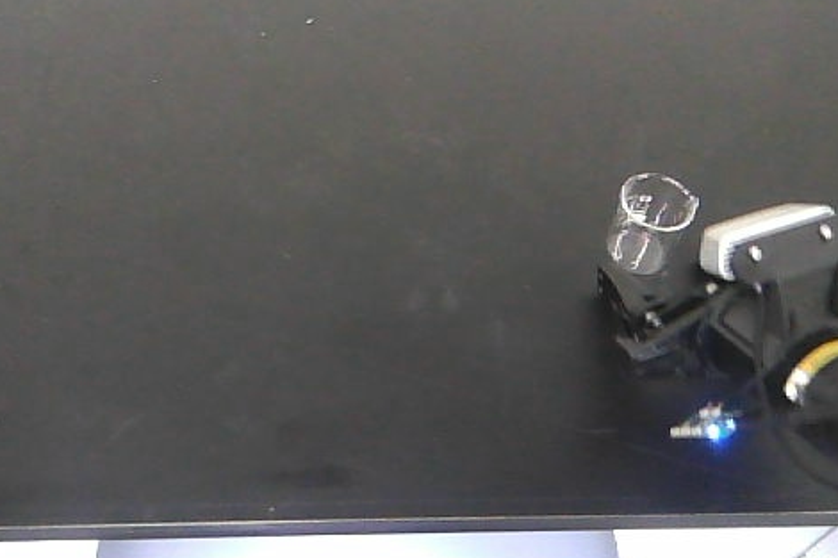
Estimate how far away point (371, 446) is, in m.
0.538
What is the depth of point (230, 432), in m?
0.540
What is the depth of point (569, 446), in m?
0.534
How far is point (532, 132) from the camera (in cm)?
70.0
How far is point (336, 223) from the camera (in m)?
0.641
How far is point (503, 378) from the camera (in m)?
0.562
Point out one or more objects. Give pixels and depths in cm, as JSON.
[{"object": "small clear glass beaker", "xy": [653, 207], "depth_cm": 61.7}]
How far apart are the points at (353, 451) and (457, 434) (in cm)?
6.4
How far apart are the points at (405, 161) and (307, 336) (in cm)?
17.3
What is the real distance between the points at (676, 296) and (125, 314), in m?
0.354
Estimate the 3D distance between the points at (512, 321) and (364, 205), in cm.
14.2
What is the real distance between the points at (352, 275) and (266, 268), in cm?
6.0
